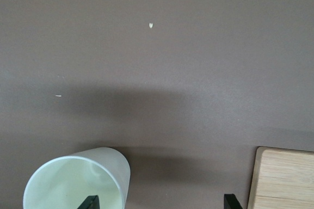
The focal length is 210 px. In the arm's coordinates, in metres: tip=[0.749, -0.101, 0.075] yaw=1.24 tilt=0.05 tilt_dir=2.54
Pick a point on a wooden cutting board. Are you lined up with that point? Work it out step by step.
Wooden cutting board: at (296, 192)
Spot straight below the gripper: (164, 170)
Error right in the picture: about 0.145 m
Error up in the picture: about -0.025 m
Picture right, in the arm's axes = (cos(yaw), sin(yaw)) = (cos(1.24), sin(1.24)) = (0.325, 0.946)
Picture up, in the arm's axes = (-sin(yaw), cos(yaw)) = (-0.946, 0.325)
Move = error right * picture right + error up * picture up = 0.145 * (0.325, 0.946) + (-0.025) * (-0.946, 0.325) = (0.071, 0.129) m
New position = tip + move = (0.749, -0.101) + (0.071, 0.129) = (0.820, 0.028) m
Distance to move = sqrt(0.071^2 + 0.129^2) = 0.147 m
Lined up (within 0.02 m)? 0.147 >= 0.02, so no
